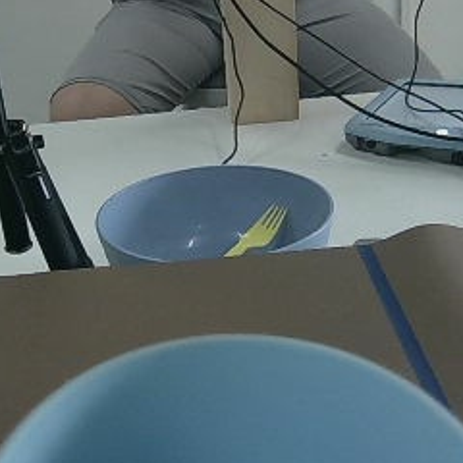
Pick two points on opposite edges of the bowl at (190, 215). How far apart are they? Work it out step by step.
Real span ≈ 19.5 cm
Opposite edges: (96, 222), (331, 201)
Span in the image = √((331 - 96)² + (222 - 201)²) = 236 px
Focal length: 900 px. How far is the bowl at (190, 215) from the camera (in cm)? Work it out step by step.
Depth = focal length × real span / span in the image = 900 × 19.5 / 236 = 74.4 cm
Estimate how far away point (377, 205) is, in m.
0.94
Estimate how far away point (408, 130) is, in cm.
104.7
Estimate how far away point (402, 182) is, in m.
0.98
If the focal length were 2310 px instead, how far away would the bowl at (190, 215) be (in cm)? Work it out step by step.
Depth = focal length × real span / span in the image = 2310 × 19.5 / 236 = 190.9 cm
